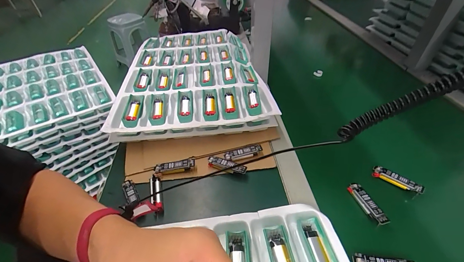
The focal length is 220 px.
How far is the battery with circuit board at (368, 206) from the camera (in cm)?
33.8
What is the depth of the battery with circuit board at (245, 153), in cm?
40.6
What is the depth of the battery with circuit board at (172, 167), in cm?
38.5
